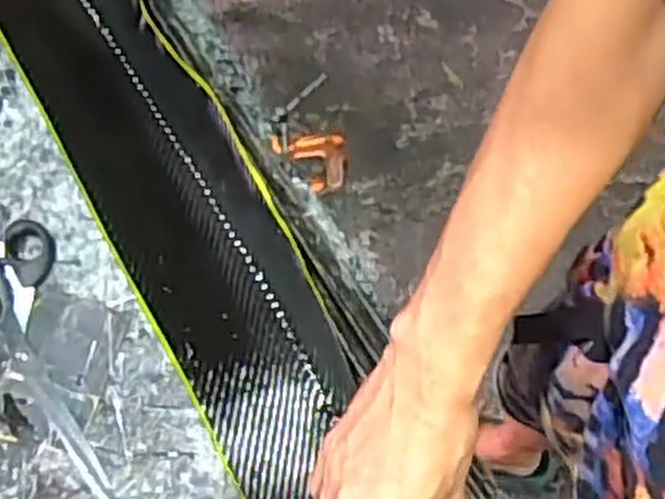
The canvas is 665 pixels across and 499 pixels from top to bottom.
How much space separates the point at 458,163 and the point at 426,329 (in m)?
1.148

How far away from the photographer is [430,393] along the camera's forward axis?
0.416m

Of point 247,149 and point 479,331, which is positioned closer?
point 479,331

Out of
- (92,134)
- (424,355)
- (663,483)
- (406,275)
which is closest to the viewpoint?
(663,483)

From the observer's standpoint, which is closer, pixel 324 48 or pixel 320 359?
pixel 320 359

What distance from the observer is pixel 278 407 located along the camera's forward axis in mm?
579

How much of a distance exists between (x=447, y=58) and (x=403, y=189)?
0.324m

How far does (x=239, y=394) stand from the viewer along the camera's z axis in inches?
22.85

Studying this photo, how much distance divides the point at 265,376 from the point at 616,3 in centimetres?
35.2

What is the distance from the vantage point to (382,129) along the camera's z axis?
62.87 inches

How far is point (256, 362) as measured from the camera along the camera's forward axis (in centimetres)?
59.2

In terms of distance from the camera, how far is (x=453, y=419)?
1.369 ft

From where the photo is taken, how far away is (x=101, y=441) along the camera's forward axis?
612mm

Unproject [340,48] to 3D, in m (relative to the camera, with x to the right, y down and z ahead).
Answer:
(0.017, -0.424, 1.711)

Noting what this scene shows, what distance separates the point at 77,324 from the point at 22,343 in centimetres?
4.2

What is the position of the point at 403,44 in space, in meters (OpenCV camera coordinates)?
(0.147, -0.423, 1.674)

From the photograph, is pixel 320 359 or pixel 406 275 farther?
pixel 406 275

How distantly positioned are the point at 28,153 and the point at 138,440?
264 millimetres

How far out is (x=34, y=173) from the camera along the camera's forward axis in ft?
2.271

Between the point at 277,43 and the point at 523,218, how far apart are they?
1.407 m

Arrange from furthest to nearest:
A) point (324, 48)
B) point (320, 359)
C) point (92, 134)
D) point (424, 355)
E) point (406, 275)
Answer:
point (324, 48), point (406, 275), point (92, 134), point (320, 359), point (424, 355)

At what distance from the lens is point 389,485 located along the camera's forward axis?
416 mm

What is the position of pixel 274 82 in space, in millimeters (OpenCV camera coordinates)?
(-120, -346, 1694)
